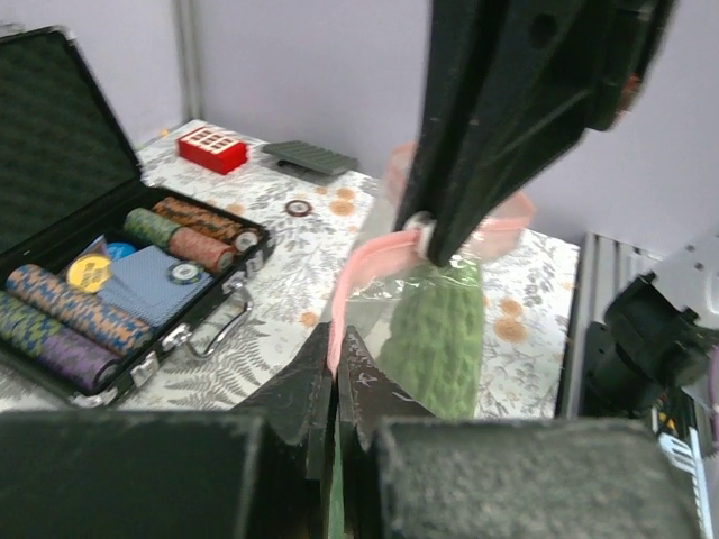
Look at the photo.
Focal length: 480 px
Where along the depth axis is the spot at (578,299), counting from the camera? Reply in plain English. Along the camera's viewing axis, the spot at (578,299) is 649 millimetres out.
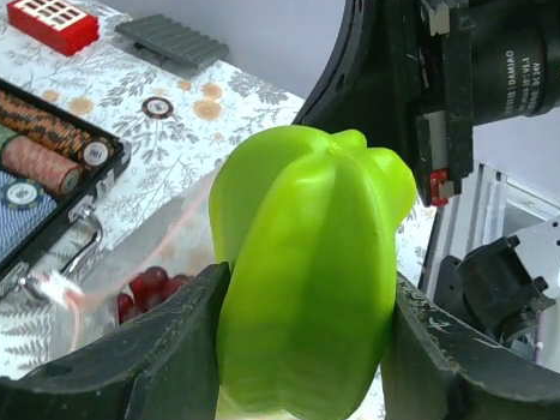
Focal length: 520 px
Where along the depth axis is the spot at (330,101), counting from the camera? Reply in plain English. Along the camera's viewing axis, the spot at (330,101) is 221 millimetres out.
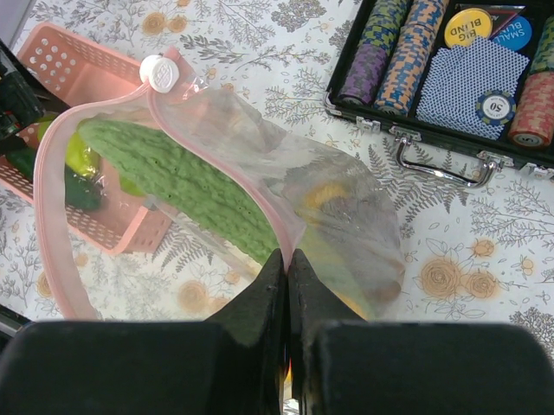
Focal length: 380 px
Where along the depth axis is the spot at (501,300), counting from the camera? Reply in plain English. Along the camera's viewing axis, the spot at (501,300) is 378 millimetres out.
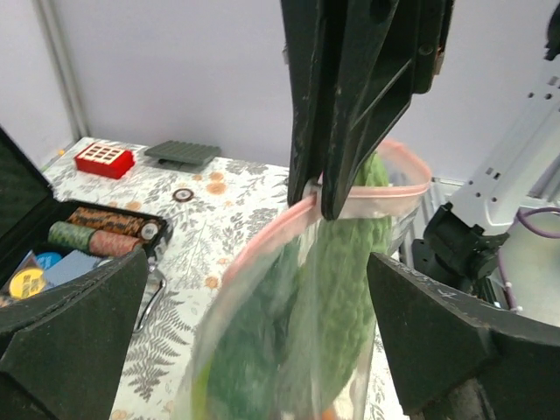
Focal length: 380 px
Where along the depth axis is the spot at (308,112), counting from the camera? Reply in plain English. Along the camera's viewing axis, the spot at (308,112) is 148 millimetres out.
